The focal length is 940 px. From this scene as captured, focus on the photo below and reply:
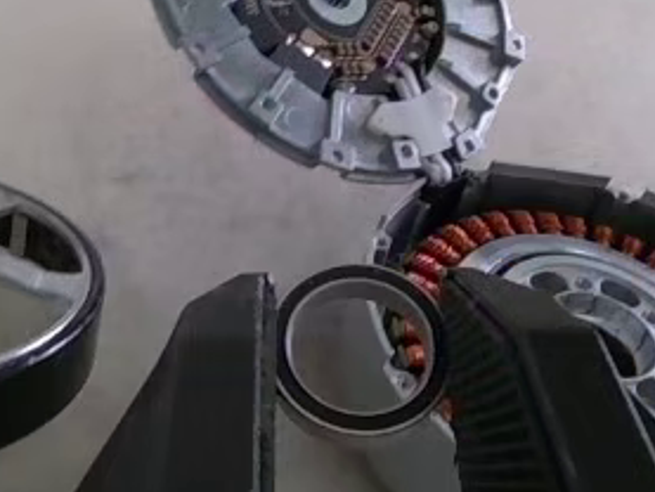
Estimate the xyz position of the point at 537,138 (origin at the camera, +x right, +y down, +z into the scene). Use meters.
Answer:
(0.059, -0.031, 0.268)

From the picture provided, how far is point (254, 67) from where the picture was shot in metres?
0.18

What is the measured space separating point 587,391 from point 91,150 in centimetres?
17.3

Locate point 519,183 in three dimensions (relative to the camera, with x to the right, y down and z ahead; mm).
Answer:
(41, -14, 205)

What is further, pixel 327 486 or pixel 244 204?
pixel 244 204

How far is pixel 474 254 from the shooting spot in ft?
0.62

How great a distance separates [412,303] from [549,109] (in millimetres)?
183

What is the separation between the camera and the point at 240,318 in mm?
84

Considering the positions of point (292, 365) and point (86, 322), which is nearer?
point (292, 365)

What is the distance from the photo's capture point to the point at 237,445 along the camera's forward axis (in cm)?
6.8

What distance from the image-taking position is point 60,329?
14.6cm

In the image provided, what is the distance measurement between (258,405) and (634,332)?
12.7 cm

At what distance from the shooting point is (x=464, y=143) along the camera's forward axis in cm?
20.0

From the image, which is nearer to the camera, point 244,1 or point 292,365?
point 292,365

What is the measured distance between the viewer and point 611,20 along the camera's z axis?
33.3 cm

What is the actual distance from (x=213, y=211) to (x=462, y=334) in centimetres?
13.2

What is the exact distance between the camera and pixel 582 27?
32.6cm
